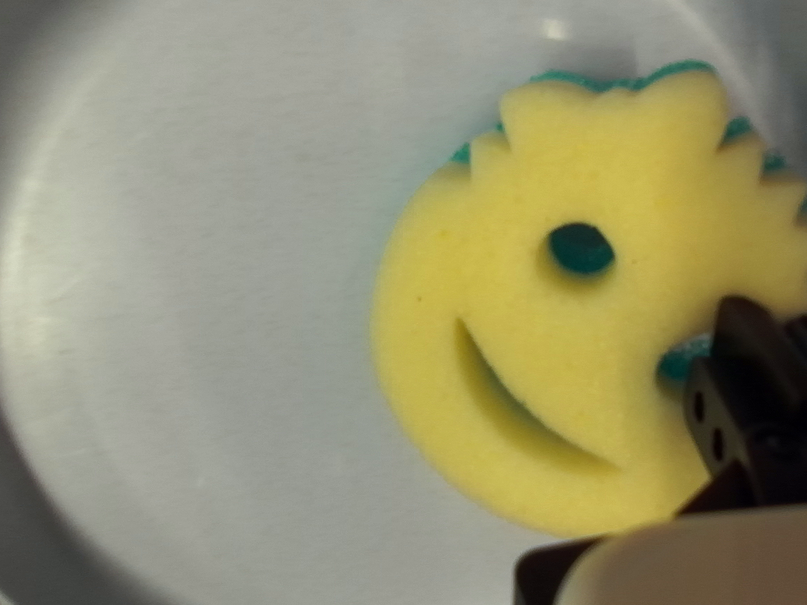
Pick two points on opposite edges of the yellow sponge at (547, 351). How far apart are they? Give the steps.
Actual span ≈ 9.6 cm
Endpoints: (438, 471), (749, 130)
Apparent span = sqrt((749 - 438)^2 + (471 - 130)^2) = 462 px
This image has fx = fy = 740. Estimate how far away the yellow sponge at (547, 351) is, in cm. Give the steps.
Distance = focal length * actual span / apparent span = 740 * 9.6 / 462 = 15.4 cm
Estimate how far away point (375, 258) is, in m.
0.192
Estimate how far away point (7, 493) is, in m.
0.197
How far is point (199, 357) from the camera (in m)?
0.196
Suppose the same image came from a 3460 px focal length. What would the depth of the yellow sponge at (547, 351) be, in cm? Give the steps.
Distance = focal length * actual span / apparent span = 3460 * 9.6 / 462 = 71.9 cm
